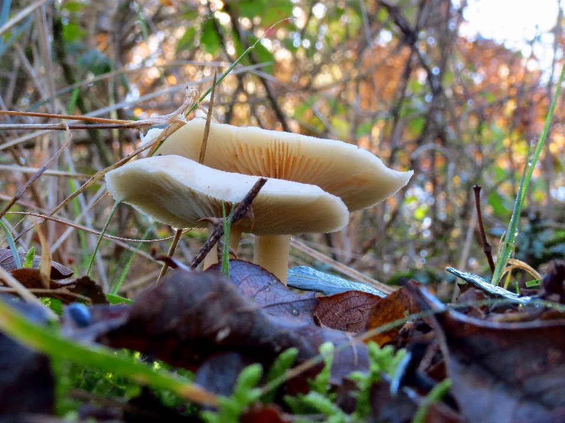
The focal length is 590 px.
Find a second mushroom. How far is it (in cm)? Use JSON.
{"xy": [288, 165], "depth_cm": 16.1}
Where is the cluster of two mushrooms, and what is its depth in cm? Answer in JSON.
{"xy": [238, 165], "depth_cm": 16.3}
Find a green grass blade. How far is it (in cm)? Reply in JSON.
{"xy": [226, 74], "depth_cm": 15.3}
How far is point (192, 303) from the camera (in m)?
0.095
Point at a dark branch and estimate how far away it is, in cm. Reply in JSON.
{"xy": [237, 216], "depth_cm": 13.4}
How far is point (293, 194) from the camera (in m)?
0.131
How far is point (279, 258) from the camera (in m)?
0.169
